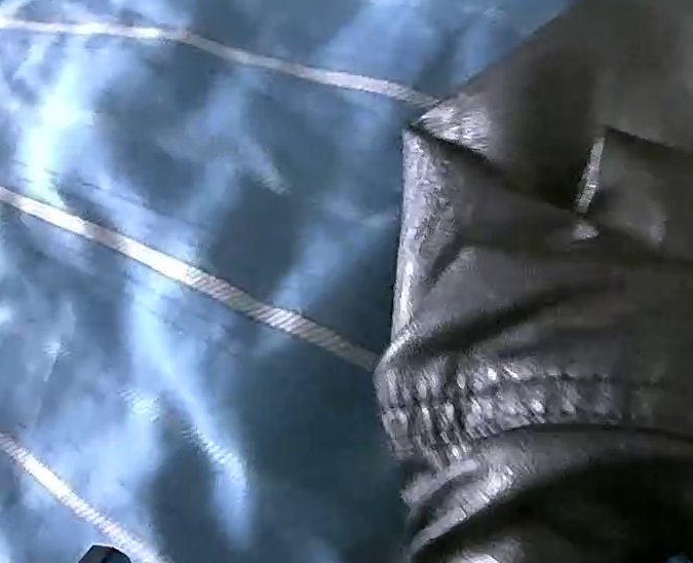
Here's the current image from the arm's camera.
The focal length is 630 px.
At which pixel can you see the blue striped bedspread, and how far away, in millimeters?
Answer:
(61, 202), 196 mm
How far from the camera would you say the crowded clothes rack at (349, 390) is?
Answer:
Not found
